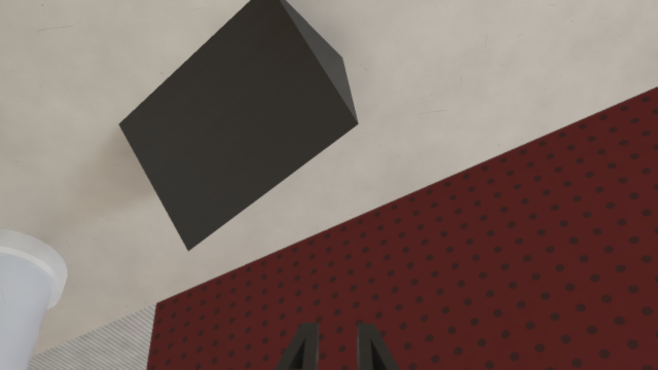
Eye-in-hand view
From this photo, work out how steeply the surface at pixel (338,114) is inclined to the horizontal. 47 deg.
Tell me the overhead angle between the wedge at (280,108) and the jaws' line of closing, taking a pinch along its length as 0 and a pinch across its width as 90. 41 deg.
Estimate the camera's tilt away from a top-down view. 42 deg.
